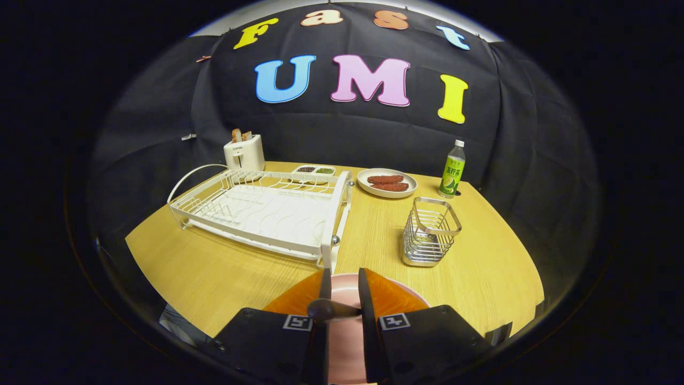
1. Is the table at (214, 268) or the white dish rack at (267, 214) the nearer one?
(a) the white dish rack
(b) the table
b
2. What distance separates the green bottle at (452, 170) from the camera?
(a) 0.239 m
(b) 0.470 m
b
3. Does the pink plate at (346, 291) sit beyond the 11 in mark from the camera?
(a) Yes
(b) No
b
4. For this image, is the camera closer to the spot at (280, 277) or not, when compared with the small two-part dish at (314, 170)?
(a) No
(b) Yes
b
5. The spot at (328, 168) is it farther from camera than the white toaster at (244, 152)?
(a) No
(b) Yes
b
